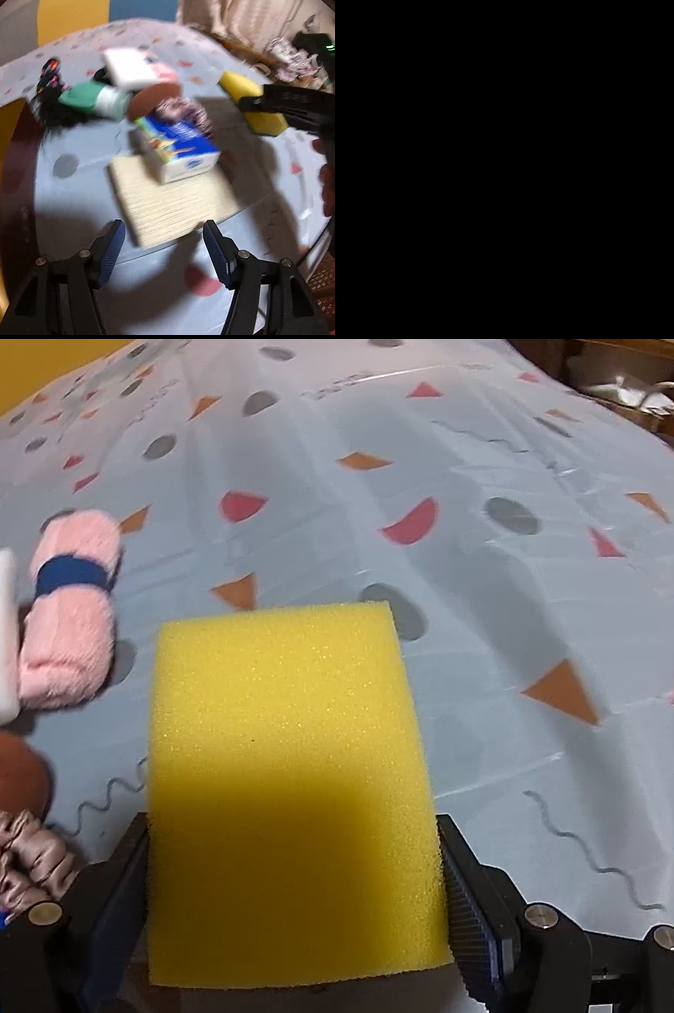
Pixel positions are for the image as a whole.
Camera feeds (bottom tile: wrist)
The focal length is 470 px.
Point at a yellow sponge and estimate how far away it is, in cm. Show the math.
Location: (287, 797)
Edge pixels: (148, 810), (429, 785)
Size in the image = √((429 − 148)² + (810 − 785)²) = 282 px
Real size ≈ 6.4 cm
Depth = focal length × real size ÷ size in the image = 470 × 6.4 ÷ 282 = 10.7 cm
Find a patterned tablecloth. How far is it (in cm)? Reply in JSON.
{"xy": [525, 532], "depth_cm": 20.7}
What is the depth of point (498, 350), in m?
0.395
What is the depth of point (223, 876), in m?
0.093
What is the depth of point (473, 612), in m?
0.193
